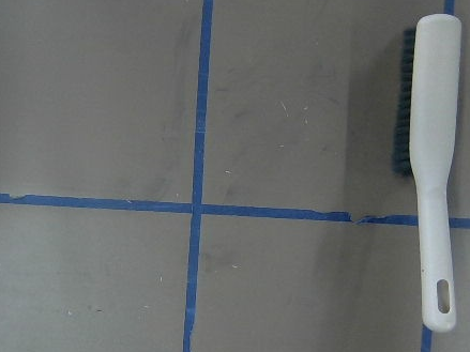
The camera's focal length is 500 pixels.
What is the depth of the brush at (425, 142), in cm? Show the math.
Real span ≈ 26.4 cm
Endpoints: (422, 321), (428, 16)
Span in pixels = √((428 − 422)² + (321 − 16)²) = 305 px
Distance from the camera = focal length × real span ÷ span in pixels = 500 × 26.4 ÷ 305 = 43.3 cm
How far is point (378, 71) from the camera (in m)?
0.486
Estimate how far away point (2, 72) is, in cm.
49.7
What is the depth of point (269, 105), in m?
0.491
